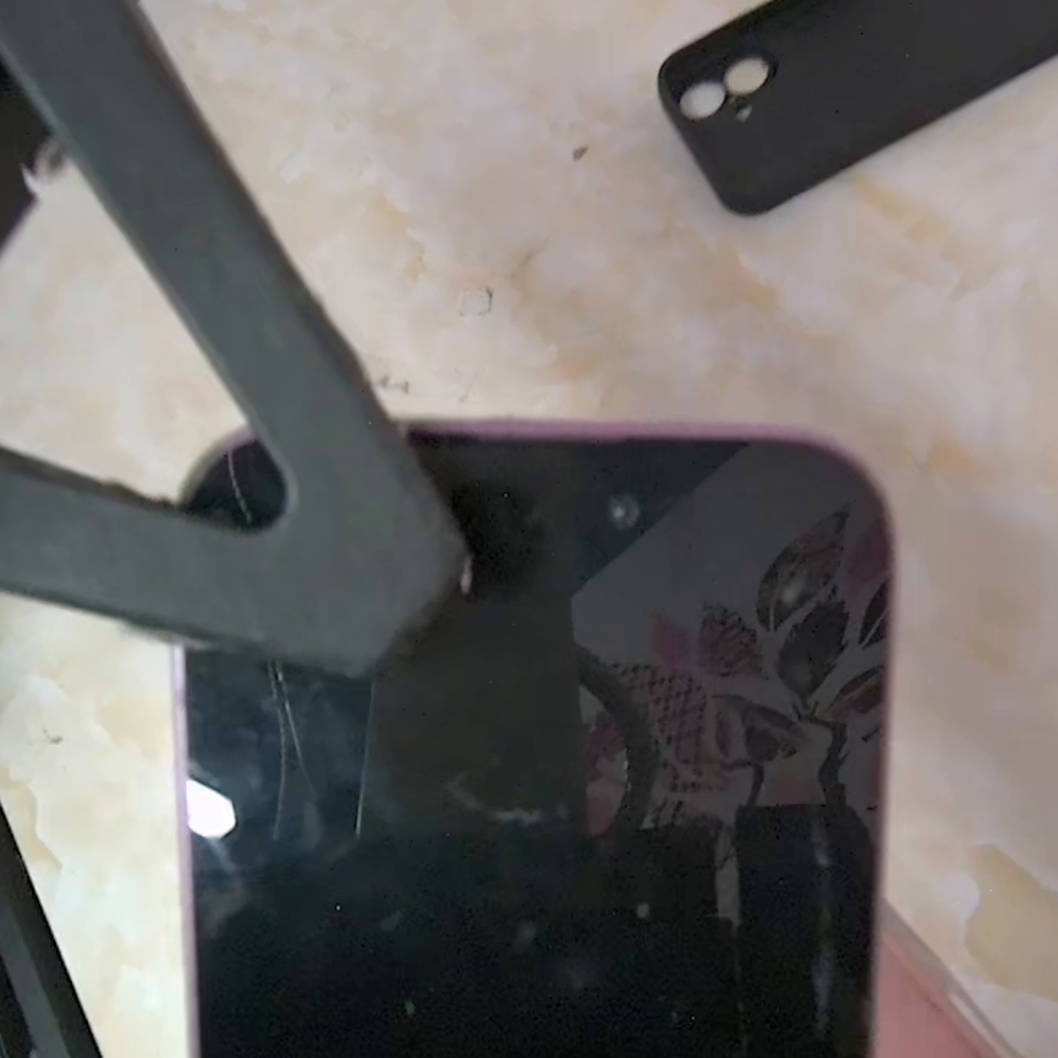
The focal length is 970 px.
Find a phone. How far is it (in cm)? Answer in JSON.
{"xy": [533, 852], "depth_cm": 9.6}
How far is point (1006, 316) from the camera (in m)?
0.293
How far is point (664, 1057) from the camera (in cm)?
10.1
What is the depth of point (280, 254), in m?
0.082
